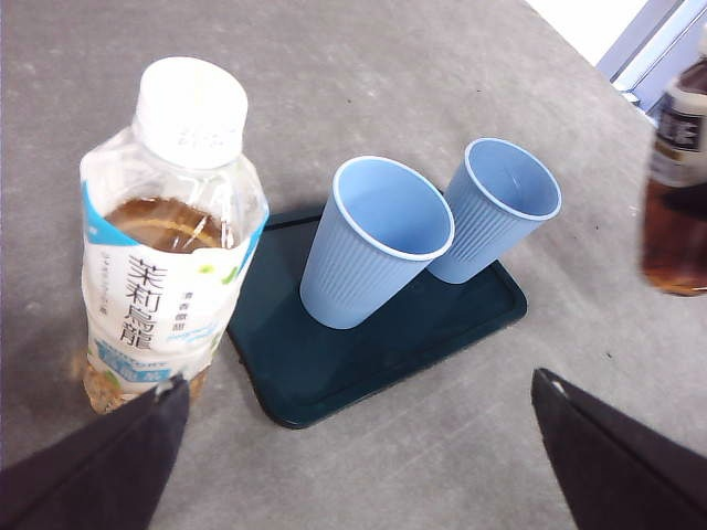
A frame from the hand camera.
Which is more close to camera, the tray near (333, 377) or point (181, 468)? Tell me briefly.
Point (181, 468) is the nearer one.

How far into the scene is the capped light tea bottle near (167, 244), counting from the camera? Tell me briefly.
That's 16.2 cm.

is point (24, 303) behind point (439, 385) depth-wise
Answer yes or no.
no

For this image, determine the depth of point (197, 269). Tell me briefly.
Estimated at 17.0 cm.

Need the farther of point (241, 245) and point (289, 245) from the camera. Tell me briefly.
Probably point (289, 245).

